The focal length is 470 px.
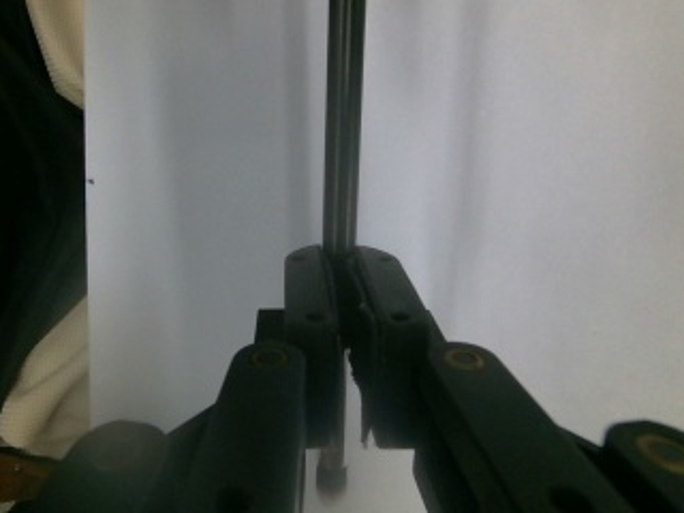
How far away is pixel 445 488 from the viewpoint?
0.066 metres

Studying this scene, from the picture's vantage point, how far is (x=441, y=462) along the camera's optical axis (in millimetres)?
67

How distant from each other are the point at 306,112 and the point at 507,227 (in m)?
0.078

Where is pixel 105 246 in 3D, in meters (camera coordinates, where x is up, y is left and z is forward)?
(0.004, 0.088, 0.165)

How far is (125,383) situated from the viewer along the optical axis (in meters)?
0.171

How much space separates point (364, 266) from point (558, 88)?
10.8cm

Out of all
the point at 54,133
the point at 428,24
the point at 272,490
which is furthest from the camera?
the point at 54,133

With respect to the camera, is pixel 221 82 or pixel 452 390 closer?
pixel 452 390

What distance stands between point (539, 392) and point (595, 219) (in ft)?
0.201

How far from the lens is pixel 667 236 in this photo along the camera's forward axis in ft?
0.525

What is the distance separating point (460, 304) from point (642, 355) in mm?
61

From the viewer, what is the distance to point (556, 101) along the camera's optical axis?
157mm

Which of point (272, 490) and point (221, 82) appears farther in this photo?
point (221, 82)

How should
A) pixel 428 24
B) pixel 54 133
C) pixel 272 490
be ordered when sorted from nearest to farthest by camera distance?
pixel 272 490
pixel 428 24
pixel 54 133

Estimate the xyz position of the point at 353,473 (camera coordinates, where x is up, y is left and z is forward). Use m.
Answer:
(-0.080, -0.004, 0.172)

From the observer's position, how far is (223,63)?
0.519 feet

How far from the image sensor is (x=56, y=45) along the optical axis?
0.798 feet

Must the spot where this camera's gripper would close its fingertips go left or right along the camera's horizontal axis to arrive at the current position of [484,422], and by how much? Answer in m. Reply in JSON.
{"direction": "right", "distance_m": 0.019}

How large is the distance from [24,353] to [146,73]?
166 mm

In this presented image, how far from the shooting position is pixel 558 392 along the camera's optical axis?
0.166 metres

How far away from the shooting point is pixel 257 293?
0.166m

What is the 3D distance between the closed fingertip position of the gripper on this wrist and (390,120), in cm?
7.2

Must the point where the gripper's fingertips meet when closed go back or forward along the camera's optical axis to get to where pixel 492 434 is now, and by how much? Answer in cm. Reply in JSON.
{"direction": "back", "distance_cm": 5.7}

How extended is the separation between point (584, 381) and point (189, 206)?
0.492ft

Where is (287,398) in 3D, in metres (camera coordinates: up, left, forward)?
(-0.019, 0.007, 0.060)

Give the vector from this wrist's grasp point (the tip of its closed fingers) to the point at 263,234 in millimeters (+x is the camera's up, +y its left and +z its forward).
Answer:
(14, 26, 51)

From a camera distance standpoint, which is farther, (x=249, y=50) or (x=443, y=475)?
(x=249, y=50)
